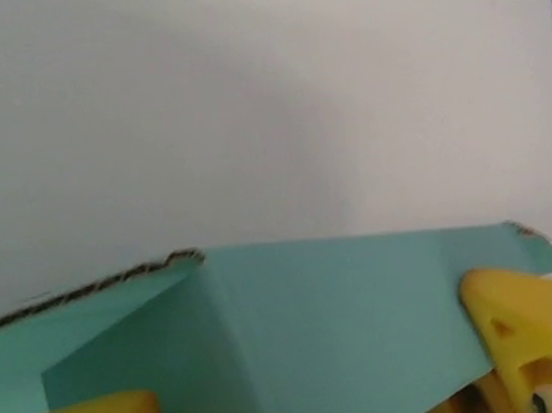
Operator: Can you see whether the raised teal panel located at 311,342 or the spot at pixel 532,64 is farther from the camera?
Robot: The spot at pixel 532,64.
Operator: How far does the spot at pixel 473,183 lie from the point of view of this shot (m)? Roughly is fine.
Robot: 0.45 m.
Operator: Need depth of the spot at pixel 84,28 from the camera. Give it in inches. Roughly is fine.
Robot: 9 in.
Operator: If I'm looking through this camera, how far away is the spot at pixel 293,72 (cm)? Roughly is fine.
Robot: 32 cm.
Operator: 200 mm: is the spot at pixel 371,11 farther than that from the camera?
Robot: Yes.
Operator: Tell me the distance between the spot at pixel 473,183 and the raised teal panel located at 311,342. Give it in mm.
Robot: 379 mm.
